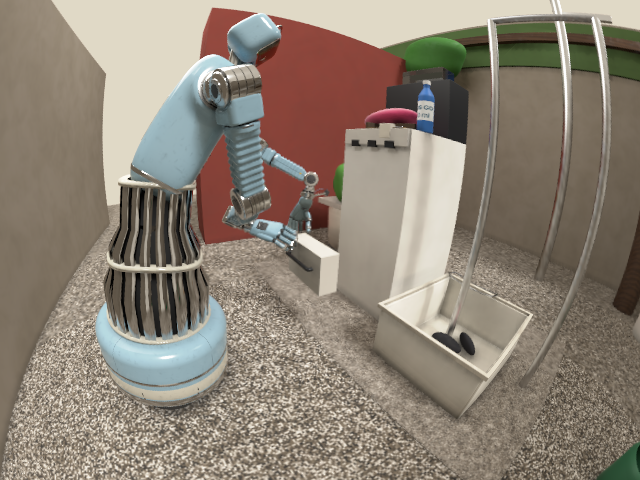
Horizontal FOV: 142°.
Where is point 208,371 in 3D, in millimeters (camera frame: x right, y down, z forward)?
(-334, 394, 656)

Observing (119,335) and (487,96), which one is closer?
(119,335)

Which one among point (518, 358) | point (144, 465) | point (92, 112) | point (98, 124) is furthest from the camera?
point (98, 124)

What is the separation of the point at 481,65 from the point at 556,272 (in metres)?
2.362

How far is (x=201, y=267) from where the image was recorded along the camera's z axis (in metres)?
0.725

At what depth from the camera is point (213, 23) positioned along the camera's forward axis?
4.460 feet

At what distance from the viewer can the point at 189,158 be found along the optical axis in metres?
0.540

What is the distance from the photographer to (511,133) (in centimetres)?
206.4

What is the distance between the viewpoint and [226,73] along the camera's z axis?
0.416 meters

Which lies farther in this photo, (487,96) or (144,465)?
(487,96)

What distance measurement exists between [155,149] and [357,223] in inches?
35.77

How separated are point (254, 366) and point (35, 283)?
1249 millimetres

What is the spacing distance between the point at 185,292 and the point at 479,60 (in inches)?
135.73

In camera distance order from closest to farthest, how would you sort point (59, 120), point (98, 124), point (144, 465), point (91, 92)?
point (144, 465)
point (59, 120)
point (91, 92)
point (98, 124)

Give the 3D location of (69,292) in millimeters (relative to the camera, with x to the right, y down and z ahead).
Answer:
(-1566, 328, 1048)

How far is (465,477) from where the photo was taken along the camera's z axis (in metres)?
0.410

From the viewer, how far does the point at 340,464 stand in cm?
50.8

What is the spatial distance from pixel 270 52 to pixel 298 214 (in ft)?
2.336

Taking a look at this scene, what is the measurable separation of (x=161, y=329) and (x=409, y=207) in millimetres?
933

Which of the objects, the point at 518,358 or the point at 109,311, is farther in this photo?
the point at 518,358

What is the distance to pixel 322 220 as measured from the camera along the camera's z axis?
2.484m

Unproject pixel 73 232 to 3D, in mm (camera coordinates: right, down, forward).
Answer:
(-1859, -57, 1316)

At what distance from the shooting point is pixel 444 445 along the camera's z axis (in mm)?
529
